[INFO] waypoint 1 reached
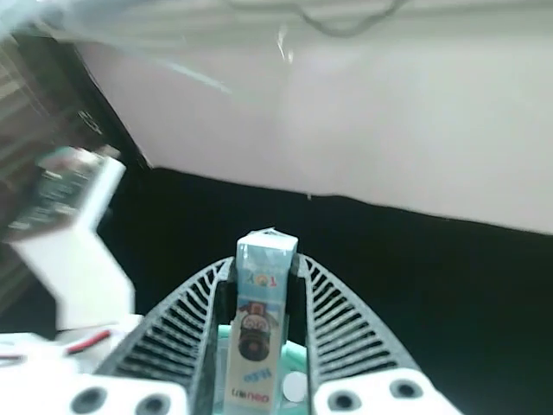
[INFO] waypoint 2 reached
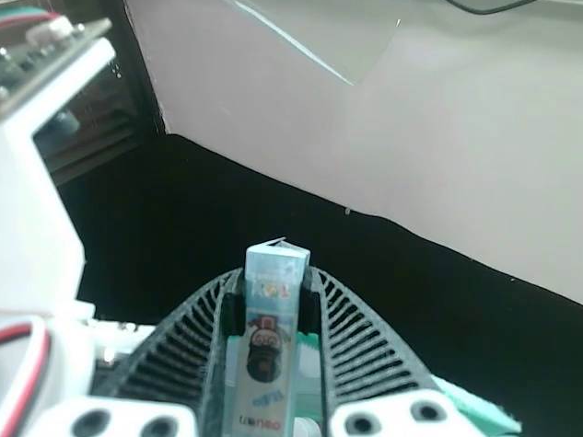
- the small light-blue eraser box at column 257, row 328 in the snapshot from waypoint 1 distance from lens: 13 cm
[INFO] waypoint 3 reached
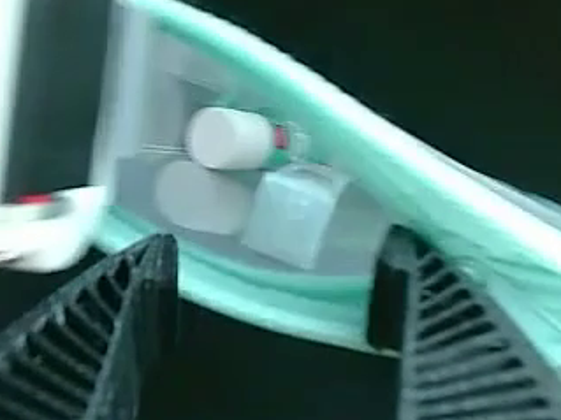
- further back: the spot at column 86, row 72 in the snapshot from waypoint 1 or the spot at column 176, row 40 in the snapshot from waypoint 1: the spot at column 86, row 72 in the snapshot from waypoint 1
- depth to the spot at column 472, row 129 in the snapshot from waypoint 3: 34 cm
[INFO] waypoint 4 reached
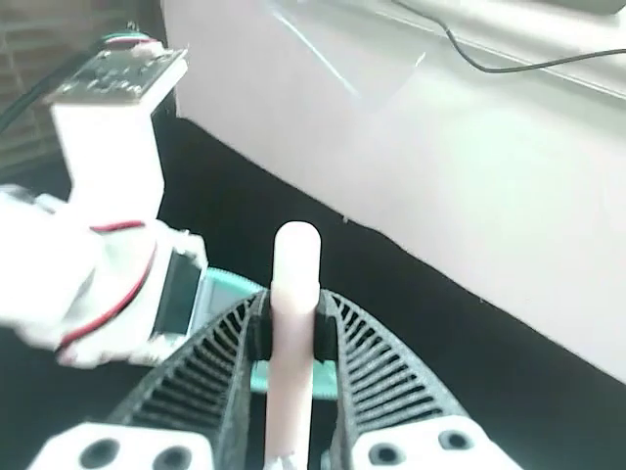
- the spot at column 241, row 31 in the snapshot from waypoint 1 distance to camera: 41 cm
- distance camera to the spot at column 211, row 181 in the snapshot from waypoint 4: 58 cm
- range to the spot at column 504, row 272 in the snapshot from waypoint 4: 44 cm
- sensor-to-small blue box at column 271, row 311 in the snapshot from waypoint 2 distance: 13 cm
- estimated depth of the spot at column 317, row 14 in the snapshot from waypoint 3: 36 cm
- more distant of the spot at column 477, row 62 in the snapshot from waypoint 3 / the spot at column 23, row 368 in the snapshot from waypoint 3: the spot at column 477, row 62 in the snapshot from waypoint 3
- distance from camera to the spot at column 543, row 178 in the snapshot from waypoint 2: 44 cm
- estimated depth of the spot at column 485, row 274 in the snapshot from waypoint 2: 49 cm
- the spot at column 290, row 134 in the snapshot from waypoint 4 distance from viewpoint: 55 cm
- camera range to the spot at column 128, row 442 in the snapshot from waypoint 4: 7 cm
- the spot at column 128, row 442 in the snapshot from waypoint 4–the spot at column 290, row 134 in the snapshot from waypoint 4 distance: 50 cm
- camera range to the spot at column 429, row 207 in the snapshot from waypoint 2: 55 cm
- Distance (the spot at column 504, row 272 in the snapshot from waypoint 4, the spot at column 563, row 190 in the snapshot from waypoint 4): 11 cm
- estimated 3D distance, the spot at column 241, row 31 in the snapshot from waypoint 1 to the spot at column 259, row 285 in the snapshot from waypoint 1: 35 cm
